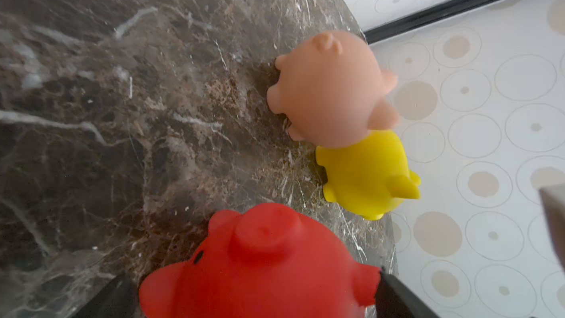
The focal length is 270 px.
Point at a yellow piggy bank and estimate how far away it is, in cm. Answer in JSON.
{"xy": [371, 178], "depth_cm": 31.6}
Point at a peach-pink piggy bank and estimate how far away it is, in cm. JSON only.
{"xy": [334, 86], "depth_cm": 24.2}
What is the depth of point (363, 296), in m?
0.126
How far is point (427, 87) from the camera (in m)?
0.742
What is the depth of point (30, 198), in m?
0.114
